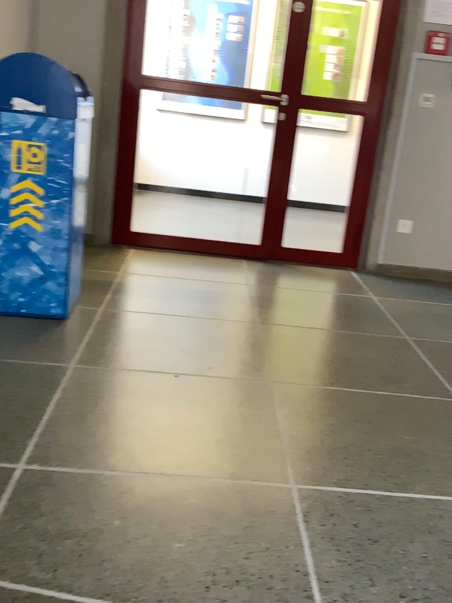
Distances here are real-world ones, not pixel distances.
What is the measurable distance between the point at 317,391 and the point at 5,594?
53.3 inches

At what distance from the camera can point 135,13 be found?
4.00 metres

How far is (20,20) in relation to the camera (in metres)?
3.48

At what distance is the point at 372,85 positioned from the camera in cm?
413

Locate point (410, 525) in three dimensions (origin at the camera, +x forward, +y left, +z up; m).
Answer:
(1.71, -0.47, -0.56)

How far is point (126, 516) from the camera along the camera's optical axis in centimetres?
163

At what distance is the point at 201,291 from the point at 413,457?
1.71m

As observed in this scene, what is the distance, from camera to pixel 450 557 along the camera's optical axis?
5.28 feet

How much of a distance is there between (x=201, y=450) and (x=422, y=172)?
2960mm

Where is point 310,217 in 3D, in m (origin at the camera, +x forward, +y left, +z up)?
(4.82, -0.62, 0.62)

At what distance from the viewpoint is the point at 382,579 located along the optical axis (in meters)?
1.51

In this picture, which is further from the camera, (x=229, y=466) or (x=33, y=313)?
(x=33, y=313)

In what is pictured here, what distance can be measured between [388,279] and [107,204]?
186cm

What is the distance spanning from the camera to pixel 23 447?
6.11ft

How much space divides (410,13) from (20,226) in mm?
2748

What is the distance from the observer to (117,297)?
3.26 metres

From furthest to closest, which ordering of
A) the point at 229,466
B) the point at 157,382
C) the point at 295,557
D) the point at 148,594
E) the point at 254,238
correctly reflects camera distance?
the point at 254,238 → the point at 157,382 → the point at 229,466 → the point at 295,557 → the point at 148,594

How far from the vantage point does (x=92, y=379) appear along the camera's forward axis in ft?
7.68

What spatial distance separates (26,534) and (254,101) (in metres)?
3.21

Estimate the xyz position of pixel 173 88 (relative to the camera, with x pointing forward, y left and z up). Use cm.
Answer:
(417, 34, 135)

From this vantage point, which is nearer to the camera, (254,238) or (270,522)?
(270,522)

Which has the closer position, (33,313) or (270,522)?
(270,522)

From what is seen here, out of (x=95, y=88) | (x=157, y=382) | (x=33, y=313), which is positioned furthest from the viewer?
(x=95, y=88)
